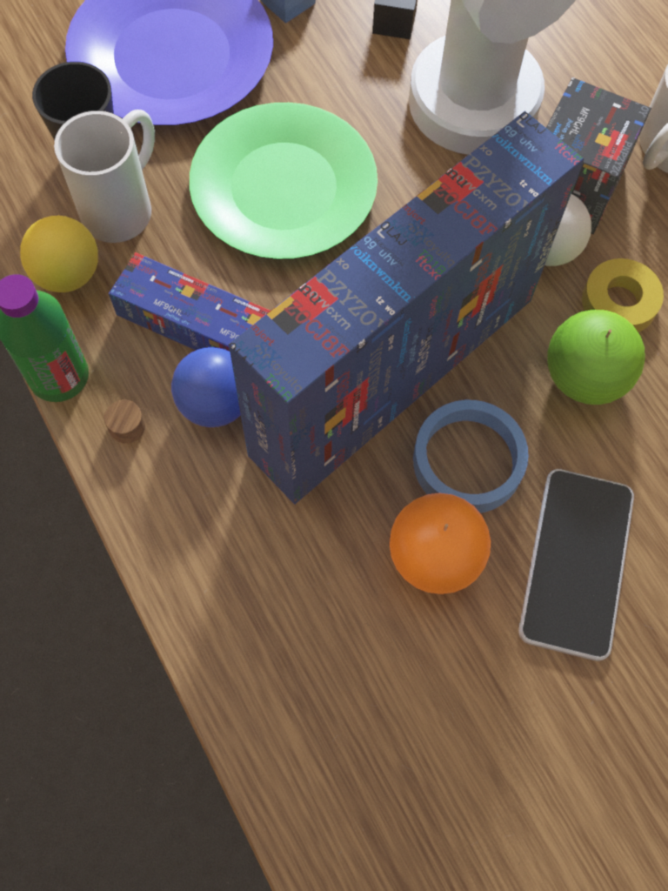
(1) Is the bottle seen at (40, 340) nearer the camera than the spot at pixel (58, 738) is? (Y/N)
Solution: Y
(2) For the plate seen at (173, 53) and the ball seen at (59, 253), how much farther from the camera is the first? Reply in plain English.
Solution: Relative to the ball seen at (59, 253), the plate seen at (173, 53) is further back by 0.156 m.
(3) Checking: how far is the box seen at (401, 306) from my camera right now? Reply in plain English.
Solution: The distance between the camera and the box seen at (401, 306) comes out to 0.698 m.
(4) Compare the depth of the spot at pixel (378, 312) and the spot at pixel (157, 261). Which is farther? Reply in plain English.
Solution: For the spot at pixel (378, 312) versus the spot at pixel (157, 261), the deeper object is the spot at pixel (157, 261).
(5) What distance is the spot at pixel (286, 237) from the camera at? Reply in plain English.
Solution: The distance from the camera to the spot at pixel (286, 237) is 0.947 m.
